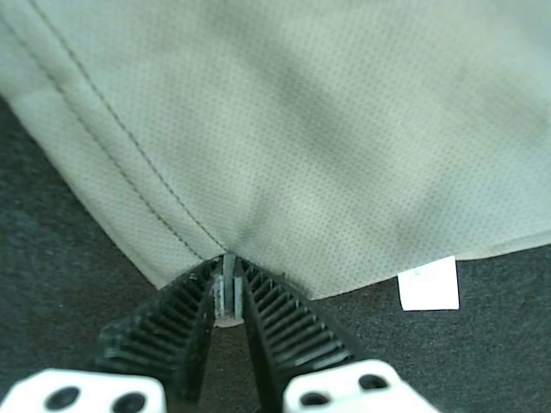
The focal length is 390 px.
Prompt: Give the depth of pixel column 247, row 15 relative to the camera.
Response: 12.7 centimeters

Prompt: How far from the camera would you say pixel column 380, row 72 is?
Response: 13.4 centimeters

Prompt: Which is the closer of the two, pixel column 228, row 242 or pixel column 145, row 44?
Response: pixel column 145, row 44

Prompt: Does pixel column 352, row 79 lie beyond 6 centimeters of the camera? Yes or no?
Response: yes

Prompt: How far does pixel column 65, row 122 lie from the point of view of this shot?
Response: 13.4 centimeters

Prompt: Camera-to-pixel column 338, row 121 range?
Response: 13.8 centimeters

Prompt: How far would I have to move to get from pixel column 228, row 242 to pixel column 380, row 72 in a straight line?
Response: 8.2 centimeters

